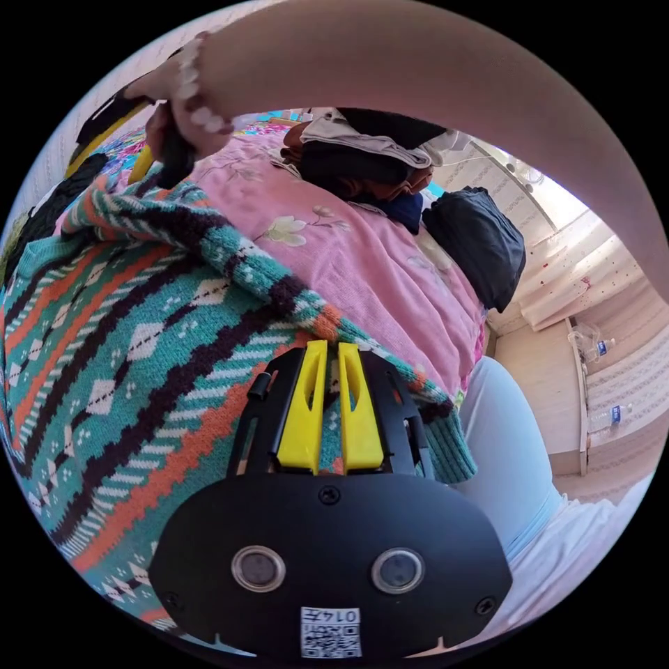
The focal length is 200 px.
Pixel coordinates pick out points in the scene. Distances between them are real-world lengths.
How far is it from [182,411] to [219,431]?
1.30 inches

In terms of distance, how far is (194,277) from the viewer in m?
0.153

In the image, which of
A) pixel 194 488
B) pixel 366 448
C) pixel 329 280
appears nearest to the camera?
pixel 366 448

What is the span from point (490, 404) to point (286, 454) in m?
0.357

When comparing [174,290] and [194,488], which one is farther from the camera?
[174,290]

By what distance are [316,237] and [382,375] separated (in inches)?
7.75

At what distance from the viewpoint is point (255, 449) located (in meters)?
0.062

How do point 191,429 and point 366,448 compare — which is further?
point 191,429

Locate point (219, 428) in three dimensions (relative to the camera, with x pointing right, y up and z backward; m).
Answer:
(-0.084, -0.063, -0.121)

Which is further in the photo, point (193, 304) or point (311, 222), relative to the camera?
point (311, 222)

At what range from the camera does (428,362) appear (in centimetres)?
21.7

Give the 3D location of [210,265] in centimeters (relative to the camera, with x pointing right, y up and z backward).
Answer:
(-12.3, 7.5, -16.1)

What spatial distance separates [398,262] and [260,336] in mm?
218

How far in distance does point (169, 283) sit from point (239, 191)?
200mm

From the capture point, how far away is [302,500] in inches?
1.74

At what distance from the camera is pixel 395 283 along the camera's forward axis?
0.231 metres

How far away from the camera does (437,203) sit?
33.4 centimetres

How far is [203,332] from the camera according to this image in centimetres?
14.0

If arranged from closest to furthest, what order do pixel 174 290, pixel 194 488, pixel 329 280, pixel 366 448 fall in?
pixel 366 448
pixel 194 488
pixel 174 290
pixel 329 280

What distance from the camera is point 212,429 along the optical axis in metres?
0.119

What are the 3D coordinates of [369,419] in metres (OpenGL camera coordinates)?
(0.014, -0.031, -0.076)

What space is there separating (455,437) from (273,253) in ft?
0.905

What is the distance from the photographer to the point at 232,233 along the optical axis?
14.5cm
